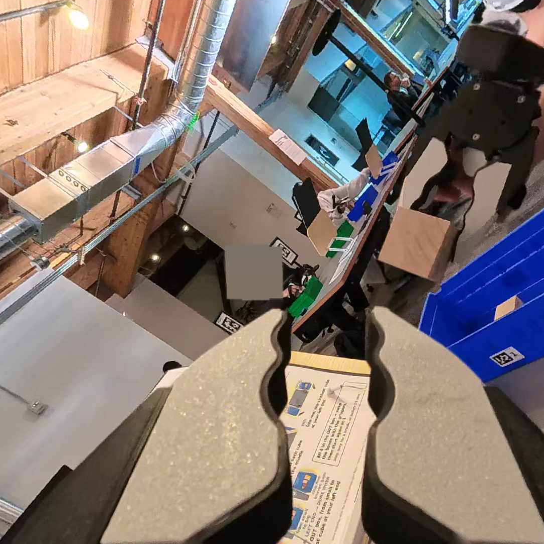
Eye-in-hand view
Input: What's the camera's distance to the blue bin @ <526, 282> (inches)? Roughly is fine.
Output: 26
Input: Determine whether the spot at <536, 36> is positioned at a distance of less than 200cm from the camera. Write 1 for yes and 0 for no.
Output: 1
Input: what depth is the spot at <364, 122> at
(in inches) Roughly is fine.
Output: 147
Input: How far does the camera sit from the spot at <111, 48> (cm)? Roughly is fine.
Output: 457
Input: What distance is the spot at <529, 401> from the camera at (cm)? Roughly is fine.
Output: 49
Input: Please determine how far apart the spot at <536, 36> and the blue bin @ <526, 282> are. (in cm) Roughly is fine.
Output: 130
